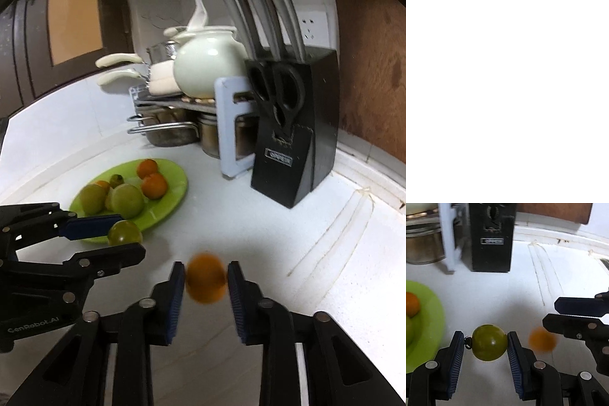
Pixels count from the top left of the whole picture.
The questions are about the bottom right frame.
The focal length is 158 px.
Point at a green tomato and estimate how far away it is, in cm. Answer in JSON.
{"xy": [489, 342], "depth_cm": 10.5}
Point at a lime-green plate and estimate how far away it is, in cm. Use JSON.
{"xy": [433, 306], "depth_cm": 23.2}
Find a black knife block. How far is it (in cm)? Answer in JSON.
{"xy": [491, 224], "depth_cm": 26.3}
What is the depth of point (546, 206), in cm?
35.1
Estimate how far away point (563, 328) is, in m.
0.115
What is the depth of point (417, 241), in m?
0.306
